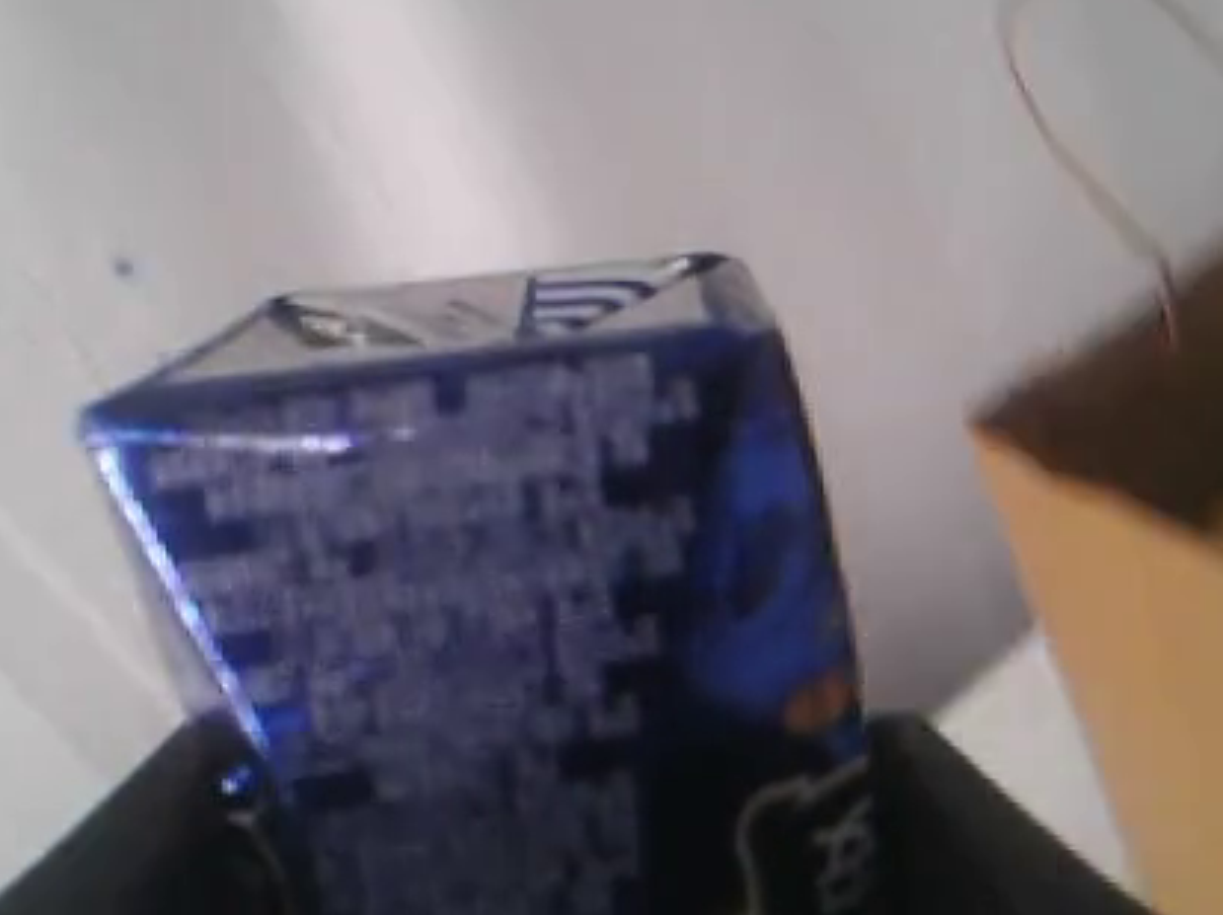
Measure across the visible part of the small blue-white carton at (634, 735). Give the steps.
Physical size: about 4.1 cm
Edges: (233, 820), (856, 689)
Size in the image = sqrt((856 - 233)^2 + (820 - 689)^2) = 637 px
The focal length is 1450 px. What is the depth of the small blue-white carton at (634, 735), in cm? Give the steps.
Distance = focal length * physical size / size in the image = 1450 * 4.1 / 637 = 9.3 cm
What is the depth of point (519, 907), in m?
0.090
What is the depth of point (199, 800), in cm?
10.0
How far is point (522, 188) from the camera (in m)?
0.619
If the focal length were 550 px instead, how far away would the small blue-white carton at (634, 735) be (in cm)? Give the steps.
Distance = focal length * physical size / size in the image = 550 * 4.1 / 637 = 3.5 cm
